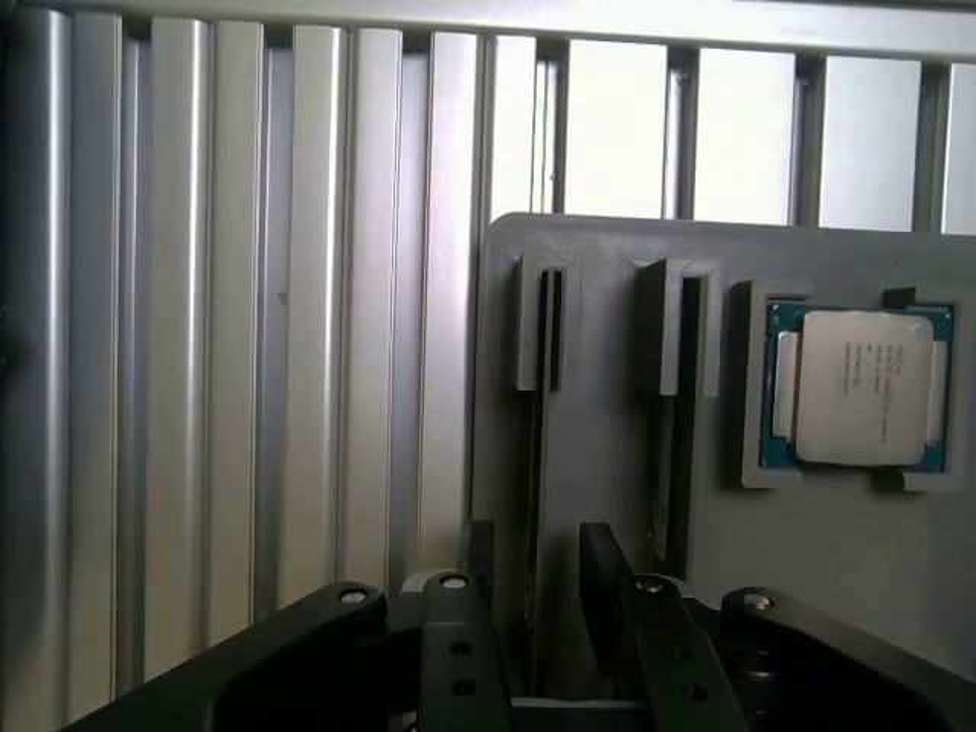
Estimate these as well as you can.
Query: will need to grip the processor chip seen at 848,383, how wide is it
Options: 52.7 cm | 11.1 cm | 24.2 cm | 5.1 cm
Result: 5.1 cm
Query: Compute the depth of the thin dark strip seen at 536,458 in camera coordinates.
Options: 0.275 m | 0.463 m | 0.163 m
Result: 0.163 m
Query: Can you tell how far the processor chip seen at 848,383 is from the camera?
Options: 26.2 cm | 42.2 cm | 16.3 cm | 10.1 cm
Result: 16.3 cm
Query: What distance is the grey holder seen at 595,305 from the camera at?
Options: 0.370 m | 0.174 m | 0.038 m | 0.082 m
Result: 0.174 m
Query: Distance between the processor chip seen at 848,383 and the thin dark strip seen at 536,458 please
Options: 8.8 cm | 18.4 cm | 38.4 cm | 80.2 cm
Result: 8.8 cm
